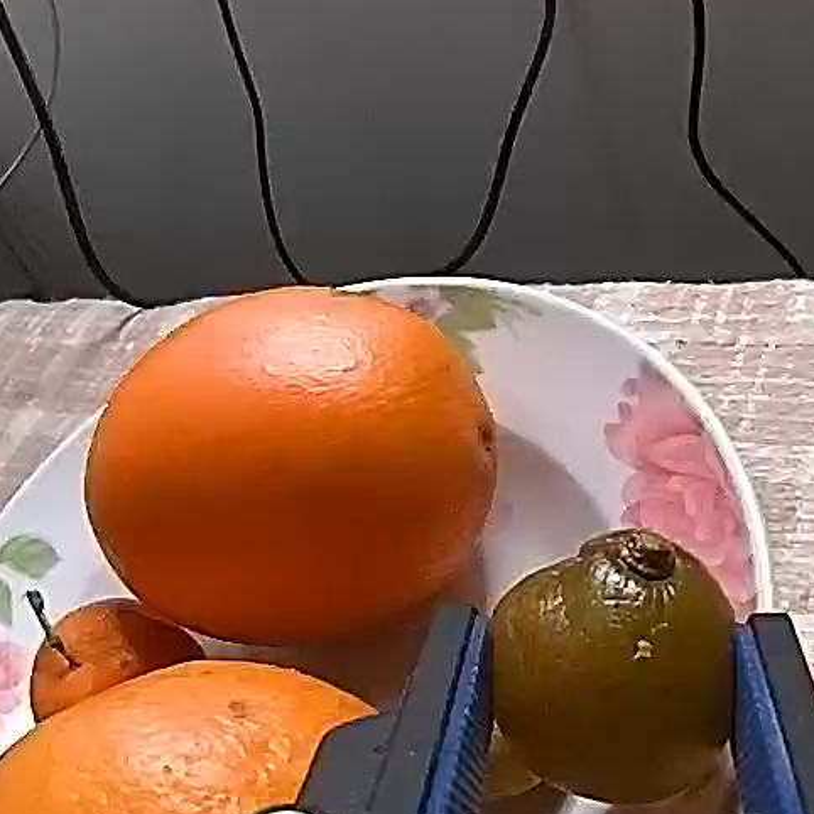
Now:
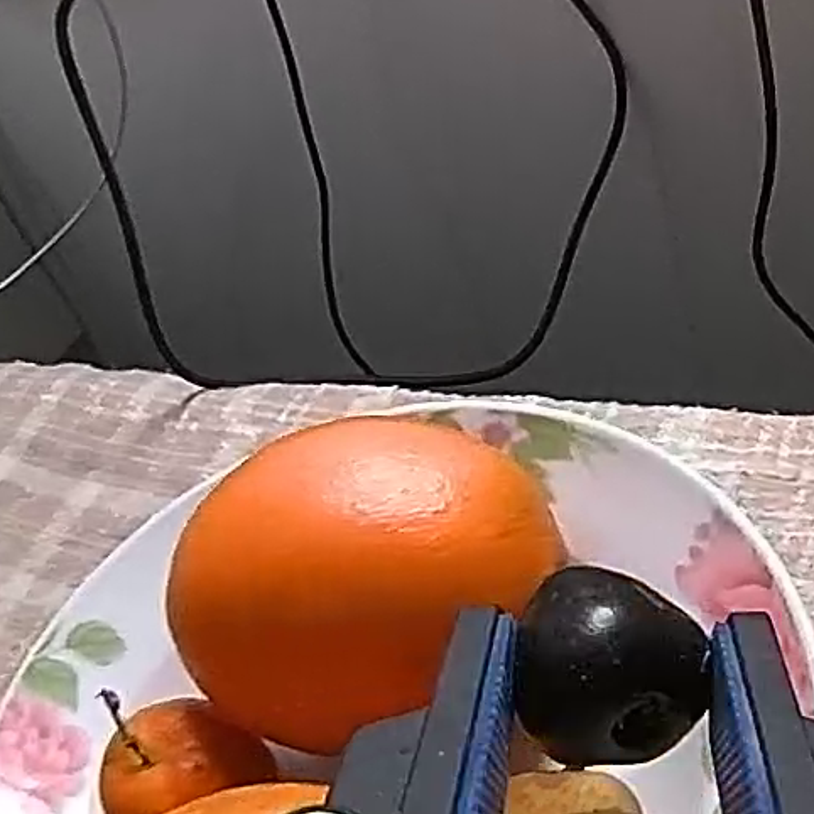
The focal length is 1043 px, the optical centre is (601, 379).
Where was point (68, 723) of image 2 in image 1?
[2, 639]
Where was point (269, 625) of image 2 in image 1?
[187, 509]
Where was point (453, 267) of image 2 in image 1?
[393, 183]
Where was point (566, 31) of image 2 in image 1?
out of view
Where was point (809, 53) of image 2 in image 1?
out of view
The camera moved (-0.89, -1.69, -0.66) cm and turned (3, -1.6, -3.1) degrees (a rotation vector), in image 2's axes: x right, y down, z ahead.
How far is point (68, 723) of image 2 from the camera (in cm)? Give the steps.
Same point in image 1: (2, 639)
Lens distortion: too large to triangulate
Depth ≈ 20.3 cm
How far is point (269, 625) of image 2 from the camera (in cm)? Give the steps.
Same point in image 1: (187, 509)
Lens distortion: too large to triangulate
Depth ≈ 16.9 cm
